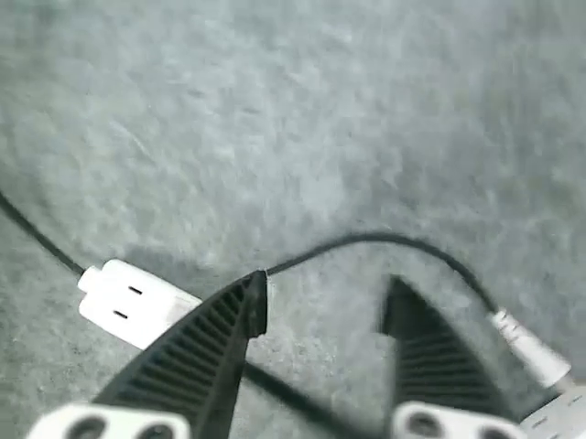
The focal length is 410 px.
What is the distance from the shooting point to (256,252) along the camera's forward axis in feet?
0.663

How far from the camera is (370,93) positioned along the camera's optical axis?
192 millimetres

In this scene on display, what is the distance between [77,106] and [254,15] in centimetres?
9.1

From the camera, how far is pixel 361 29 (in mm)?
187

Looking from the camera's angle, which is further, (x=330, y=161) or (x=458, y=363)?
(x=330, y=161)

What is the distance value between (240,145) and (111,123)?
0.060 metres

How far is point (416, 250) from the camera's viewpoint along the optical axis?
0.204 meters

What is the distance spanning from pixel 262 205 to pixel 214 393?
122mm

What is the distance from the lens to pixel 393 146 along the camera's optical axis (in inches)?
7.70

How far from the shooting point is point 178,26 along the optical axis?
185mm

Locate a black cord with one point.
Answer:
(366,240)

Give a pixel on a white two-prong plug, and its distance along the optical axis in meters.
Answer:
(526, 349), 0.212 meters

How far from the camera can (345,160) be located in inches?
7.72

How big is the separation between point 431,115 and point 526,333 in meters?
0.121

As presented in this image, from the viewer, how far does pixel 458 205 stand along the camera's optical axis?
201mm

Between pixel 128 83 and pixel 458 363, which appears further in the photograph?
pixel 128 83

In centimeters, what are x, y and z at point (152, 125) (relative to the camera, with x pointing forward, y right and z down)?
(19.2, -6.9, -4.4)

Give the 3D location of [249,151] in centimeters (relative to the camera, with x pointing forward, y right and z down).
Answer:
(19.5, -2.5, -3.2)
